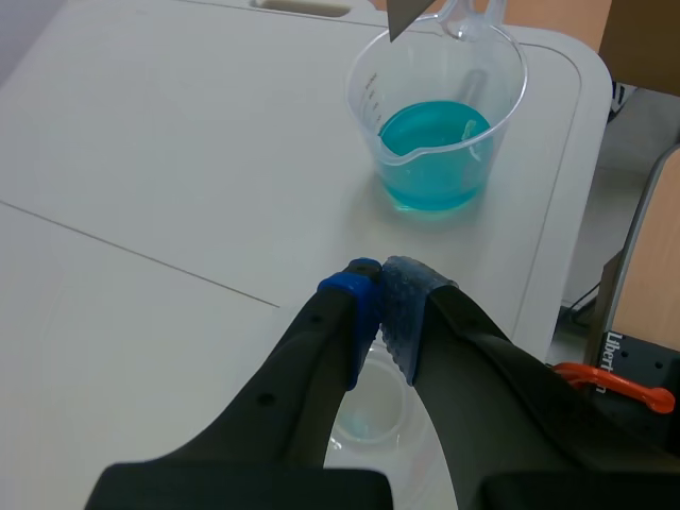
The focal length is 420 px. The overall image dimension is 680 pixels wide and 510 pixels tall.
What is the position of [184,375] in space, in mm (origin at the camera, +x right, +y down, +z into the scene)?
(-109, 77, 284)

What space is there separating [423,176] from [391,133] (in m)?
0.06

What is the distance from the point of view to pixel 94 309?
0.32 metres

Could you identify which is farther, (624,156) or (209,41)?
(624,156)

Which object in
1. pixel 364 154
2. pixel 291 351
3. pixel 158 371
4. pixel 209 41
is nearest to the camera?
pixel 291 351

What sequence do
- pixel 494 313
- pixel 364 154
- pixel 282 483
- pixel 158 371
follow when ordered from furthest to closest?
pixel 364 154, pixel 158 371, pixel 494 313, pixel 282 483

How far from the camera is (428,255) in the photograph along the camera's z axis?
0.28 meters

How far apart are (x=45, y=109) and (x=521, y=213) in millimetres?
451

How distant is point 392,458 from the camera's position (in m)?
0.24

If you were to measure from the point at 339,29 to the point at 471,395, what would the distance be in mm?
377

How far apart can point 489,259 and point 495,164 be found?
0.07 m

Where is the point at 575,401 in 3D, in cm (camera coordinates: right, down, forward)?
(3.7, 2.2, 6.6)

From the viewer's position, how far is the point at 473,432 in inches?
3.18

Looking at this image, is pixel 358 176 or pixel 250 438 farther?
pixel 358 176

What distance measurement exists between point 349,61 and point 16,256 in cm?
32.9

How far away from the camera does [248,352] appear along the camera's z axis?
0.921ft

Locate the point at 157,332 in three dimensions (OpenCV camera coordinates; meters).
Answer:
(-0.134, 0.050, 0.300)

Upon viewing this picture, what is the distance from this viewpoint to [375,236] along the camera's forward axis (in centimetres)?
29.3

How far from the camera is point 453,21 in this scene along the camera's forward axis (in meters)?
0.24

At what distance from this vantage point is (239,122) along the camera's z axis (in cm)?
35.6

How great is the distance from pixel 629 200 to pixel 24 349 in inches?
51.37

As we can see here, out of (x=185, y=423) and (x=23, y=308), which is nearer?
(x=185, y=423)

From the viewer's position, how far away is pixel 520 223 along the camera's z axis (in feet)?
0.90
